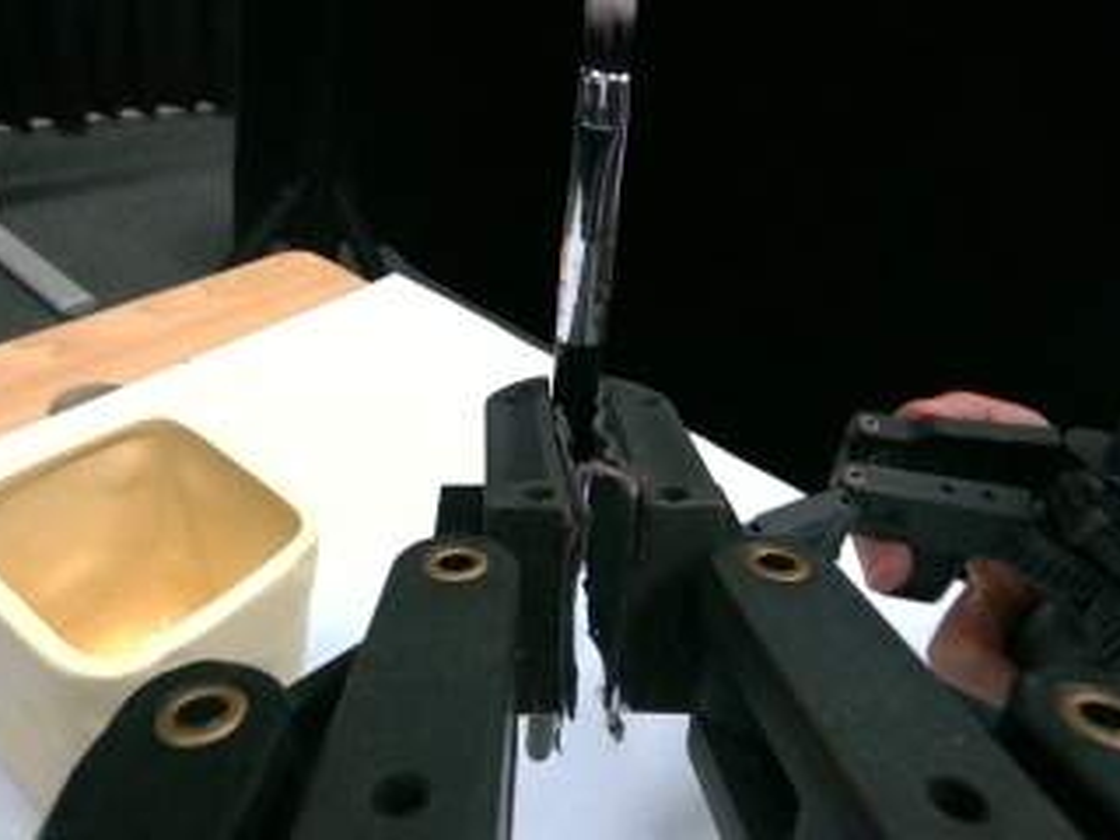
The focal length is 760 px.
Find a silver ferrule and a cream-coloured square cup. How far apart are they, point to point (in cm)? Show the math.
Silver ferrule: pixel (600, 117), depth ≈ 8.8 cm
Cream-coloured square cup: pixel (120, 551), depth ≈ 26.9 cm
Difference in the image plane ≈ 16.8 cm
Depth difference = 26.9 − 8.8 = 18.1 cm
Distance = √(difference in the image plane² + depth difference²) = √(16.8² + 18.1²) = 24.7 cm
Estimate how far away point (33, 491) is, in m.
0.23
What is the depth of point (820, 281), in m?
0.90
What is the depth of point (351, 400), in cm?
46.0
